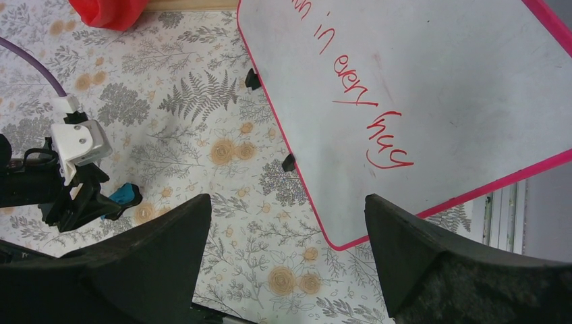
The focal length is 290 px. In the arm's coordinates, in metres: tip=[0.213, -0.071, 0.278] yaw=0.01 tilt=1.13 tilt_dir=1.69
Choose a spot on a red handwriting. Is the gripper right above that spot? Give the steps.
Red handwriting: pixel (378, 124)
Where the gripper would land: (331, 220)
Offset right in the picture ≈ 0.056 m
Offset up in the picture ≈ 0.081 m
Picture right, in the arm's axes = (cos(yaw), sin(yaw)) = (cos(0.01), sin(0.01)) = (1.000, 0.010)
Picture up, in the arm's axes = (-sin(yaw), cos(yaw)) = (-0.010, 1.000)
Move = offset right * picture right + offset up * picture up = 0.056 * (1.000, 0.010) + 0.081 * (-0.010, 1.000) = (0.055, 0.082) m
New position = tip + move = (0.213, -0.071) + (0.055, 0.082) = (0.268, 0.011) m
Length of the move = sqrt(0.055^2 + 0.082^2) = 0.099 m
Lined up (within 0.02 m)? 0.099 >= 0.02, so no
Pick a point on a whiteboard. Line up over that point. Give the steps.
Whiteboard: pixel (417, 89)
Where the gripper would land: (331, 220)
Offset right in the picture ≈ 0.084 m
Offset up in the picture ≈ 0.092 m
Picture right, in the arm's axes = (cos(yaw), sin(yaw)) = (cos(0.01), sin(0.01)) = (1.000, 0.010)
Picture up, in the arm's axes = (-sin(yaw), cos(yaw)) = (-0.010, 1.000)
Move = offset right * picture right + offset up * picture up = 0.084 * (1.000, 0.010) + 0.092 * (-0.010, 1.000) = (0.083, 0.093) m
New position = tip + move = (0.213, -0.071) + (0.083, 0.093) = (0.296, 0.022) m
Length of the move = sqrt(0.083^2 + 0.093^2) = 0.125 m
Lined up before moving (within 0.02 m)? 0.125 >= 0.02, so no
